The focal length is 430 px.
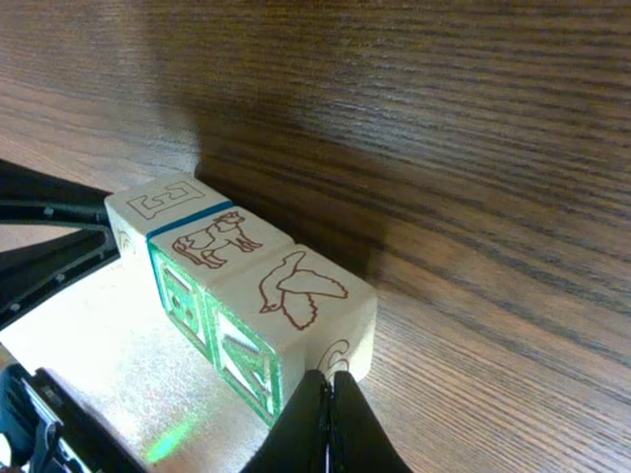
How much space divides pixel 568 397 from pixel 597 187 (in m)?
0.051

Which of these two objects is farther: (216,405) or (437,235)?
(216,405)

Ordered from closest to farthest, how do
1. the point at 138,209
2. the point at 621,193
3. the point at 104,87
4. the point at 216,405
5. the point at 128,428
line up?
1. the point at 621,193
2. the point at 138,209
3. the point at 104,87
4. the point at 216,405
5. the point at 128,428

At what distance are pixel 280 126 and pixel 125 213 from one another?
0.177 feet

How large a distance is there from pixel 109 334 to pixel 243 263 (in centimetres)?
22.8

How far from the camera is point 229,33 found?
12.2 cm

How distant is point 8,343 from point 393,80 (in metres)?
0.662

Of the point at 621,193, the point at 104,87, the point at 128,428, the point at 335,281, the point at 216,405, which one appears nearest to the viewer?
the point at 621,193

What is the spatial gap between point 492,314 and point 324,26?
0.081m

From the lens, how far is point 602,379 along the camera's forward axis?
0.092 metres

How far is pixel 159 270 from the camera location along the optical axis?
0.120 m

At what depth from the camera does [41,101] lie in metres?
0.220

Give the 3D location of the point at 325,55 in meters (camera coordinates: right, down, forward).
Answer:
(0.003, -0.045, 0.105)

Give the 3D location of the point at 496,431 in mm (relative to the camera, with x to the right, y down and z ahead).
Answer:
(50, 54, 115)

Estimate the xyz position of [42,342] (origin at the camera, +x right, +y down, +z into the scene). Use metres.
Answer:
(-0.278, 0.108, 0.439)

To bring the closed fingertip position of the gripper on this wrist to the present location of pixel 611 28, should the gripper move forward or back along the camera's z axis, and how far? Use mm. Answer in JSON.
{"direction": "back", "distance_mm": 26}

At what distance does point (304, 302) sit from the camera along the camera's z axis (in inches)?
3.78

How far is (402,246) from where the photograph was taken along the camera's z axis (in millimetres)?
112

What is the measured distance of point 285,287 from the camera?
0.329ft

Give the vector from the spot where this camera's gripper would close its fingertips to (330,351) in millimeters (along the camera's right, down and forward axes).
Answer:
(1, -9, 0)

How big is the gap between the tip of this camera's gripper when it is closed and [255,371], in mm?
16

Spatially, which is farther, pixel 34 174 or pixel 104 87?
pixel 104 87

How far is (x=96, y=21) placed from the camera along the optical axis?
0.162 m

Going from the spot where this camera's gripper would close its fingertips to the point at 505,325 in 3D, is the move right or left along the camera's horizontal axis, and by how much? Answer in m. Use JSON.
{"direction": "right", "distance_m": 0.044}

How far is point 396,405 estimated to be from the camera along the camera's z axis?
138 mm
